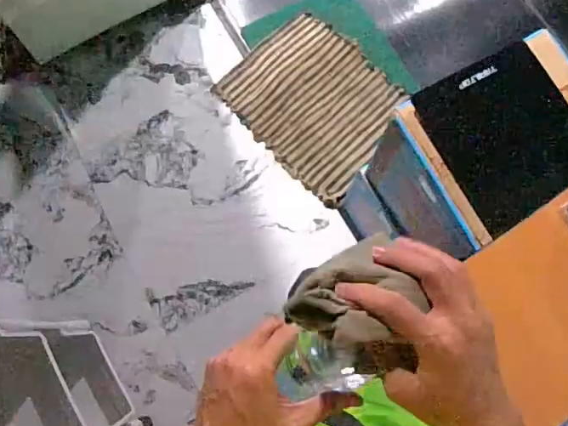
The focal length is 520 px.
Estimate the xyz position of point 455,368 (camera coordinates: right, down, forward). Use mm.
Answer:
(110, 104, 320)

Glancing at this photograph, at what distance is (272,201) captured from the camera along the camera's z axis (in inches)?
59.37

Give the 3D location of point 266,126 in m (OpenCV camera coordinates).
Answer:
(-0.051, -0.255, 1.533)

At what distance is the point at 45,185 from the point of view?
154.5 cm

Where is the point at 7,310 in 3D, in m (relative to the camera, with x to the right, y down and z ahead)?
(-0.856, 0.319, 1.437)

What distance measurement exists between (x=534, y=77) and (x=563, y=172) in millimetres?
176

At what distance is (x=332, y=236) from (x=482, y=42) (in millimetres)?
865

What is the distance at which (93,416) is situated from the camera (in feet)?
4.056

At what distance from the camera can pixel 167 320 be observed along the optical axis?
1.437 m

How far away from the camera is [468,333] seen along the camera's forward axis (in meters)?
0.327

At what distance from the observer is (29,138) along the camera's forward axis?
1553 millimetres

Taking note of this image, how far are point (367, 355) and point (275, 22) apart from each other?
1500 millimetres

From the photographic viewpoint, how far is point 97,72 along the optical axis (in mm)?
1598

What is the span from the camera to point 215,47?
1596 millimetres

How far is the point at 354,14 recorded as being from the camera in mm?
1647
